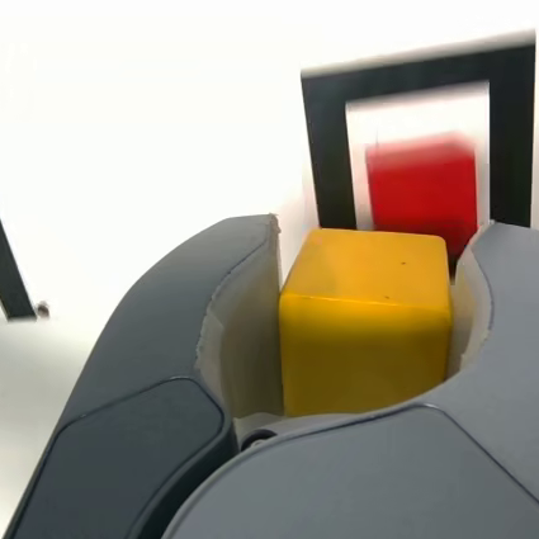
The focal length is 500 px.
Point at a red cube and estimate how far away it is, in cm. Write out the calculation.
Pixel: (421, 181)
Opposite edges: (371, 203), (476, 198)
Span in the image = √((476 − 371)² + (203 − 198)²) = 105 px
Actual span ≈ 4.0 cm
Depth = focal length × actual span ÷ span in the image = 500 × 4.0 ÷ 105 = 19.0 cm
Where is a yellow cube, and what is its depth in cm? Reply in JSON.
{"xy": [364, 302], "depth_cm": 11.6}
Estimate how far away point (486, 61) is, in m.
0.21
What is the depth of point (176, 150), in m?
0.24
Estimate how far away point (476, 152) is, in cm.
22.0
